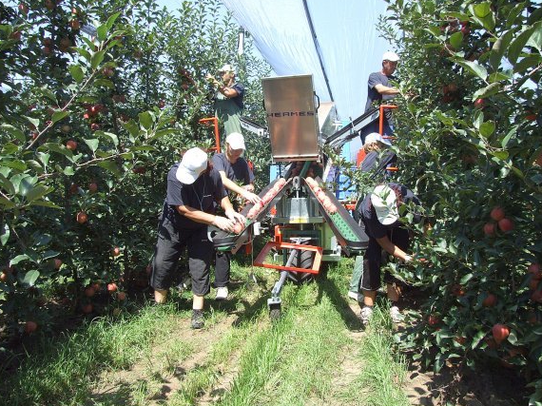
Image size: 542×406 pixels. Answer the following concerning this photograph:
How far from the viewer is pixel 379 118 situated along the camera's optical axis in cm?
514

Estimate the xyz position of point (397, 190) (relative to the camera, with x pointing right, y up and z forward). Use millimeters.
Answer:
(930, 91, 3439)

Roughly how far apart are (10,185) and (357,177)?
2592 millimetres

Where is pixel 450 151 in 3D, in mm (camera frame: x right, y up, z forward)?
(1172, 336, 3068)

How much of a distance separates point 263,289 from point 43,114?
268cm

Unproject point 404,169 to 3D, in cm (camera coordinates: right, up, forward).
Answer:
(101, 25, 355)

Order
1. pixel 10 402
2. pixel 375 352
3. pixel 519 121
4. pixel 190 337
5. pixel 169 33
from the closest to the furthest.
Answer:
pixel 519 121
pixel 10 402
pixel 375 352
pixel 190 337
pixel 169 33

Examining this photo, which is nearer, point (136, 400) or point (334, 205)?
point (136, 400)

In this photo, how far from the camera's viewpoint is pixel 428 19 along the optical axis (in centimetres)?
301

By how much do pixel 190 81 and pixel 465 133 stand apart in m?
4.26

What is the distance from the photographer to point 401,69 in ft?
14.8

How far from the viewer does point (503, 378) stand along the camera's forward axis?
2728 millimetres

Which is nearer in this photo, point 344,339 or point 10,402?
point 10,402

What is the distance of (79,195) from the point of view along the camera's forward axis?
3.60 meters

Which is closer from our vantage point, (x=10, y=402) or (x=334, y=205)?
(x=10, y=402)

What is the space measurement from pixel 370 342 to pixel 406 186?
1.19 m

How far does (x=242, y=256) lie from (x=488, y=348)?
4.16 m

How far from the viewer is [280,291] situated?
426cm

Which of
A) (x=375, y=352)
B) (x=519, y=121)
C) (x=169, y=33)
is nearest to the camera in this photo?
(x=519, y=121)

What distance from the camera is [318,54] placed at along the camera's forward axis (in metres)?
11.3

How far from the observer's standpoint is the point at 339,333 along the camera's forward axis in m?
3.60

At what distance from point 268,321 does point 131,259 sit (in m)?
1.43

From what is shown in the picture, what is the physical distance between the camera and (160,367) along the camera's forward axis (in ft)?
10.5
